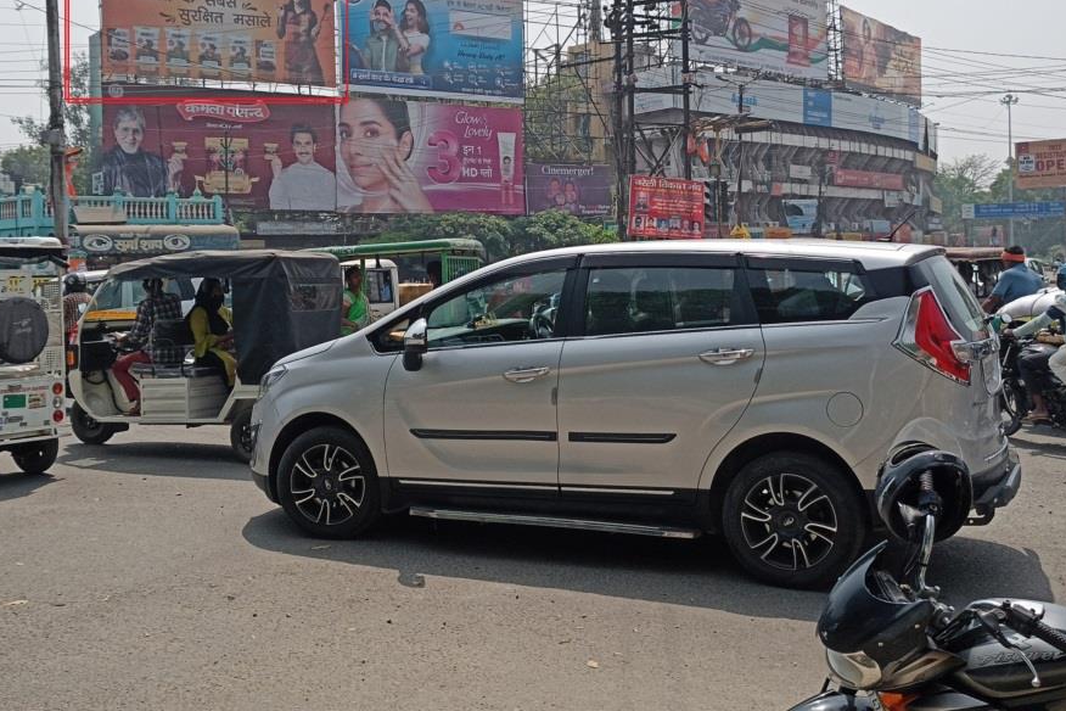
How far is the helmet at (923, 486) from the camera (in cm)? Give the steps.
Edge pixels: (908, 443), (908, 541)
Real span ≈ 22.5 cm
Span in pixels = 541 - 443 = 98 px
Focal length ≈ 1140 px
Distance = focal length * real span / span in pixels = 1140 * 22.5 / 98 = 261.7 cm
